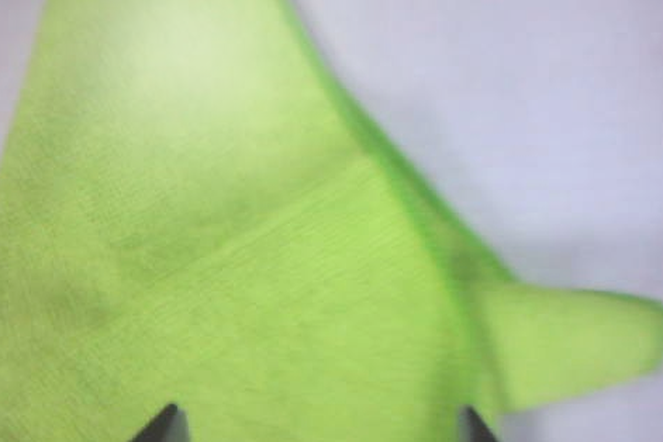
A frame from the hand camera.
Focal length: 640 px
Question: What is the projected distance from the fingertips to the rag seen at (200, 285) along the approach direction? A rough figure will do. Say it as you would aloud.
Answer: Seventy-five millimetres.

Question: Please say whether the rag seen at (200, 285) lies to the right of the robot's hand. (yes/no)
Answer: No.

